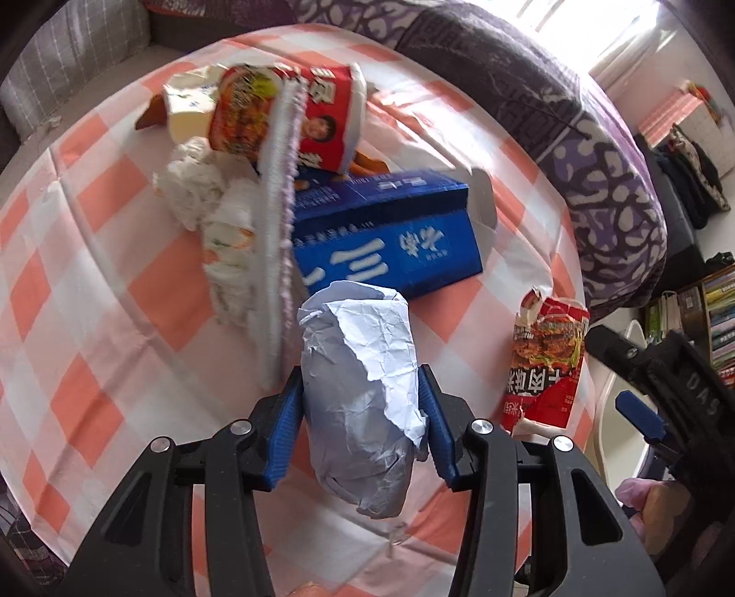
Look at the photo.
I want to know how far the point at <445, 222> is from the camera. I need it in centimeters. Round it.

15 cm

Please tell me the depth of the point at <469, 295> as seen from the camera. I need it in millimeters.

183 mm

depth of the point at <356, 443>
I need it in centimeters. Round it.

8 cm

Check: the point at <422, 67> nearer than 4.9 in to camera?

no

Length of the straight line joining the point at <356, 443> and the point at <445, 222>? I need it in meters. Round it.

0.12 m

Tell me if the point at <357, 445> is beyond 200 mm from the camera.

no

